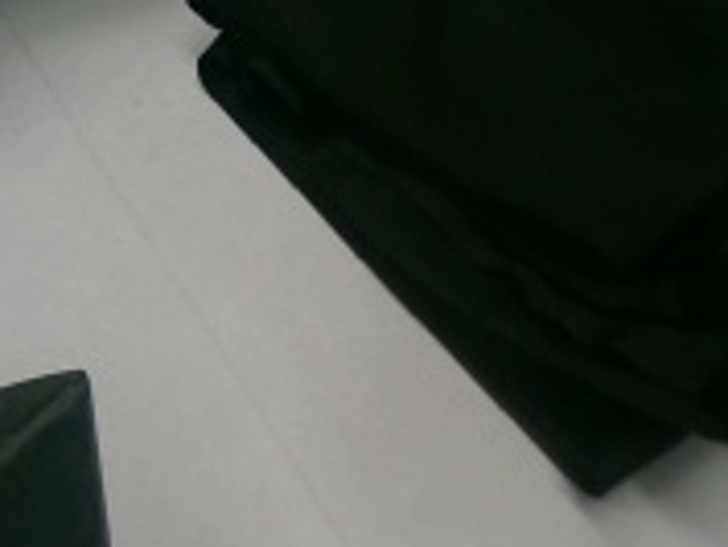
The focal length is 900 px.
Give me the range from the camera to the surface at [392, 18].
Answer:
About 8.0 inches
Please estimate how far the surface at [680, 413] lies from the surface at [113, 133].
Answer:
About 6.2 inches
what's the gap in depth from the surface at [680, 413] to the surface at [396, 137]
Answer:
About 2.0 inches
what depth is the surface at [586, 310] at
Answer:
About 6.4 inches
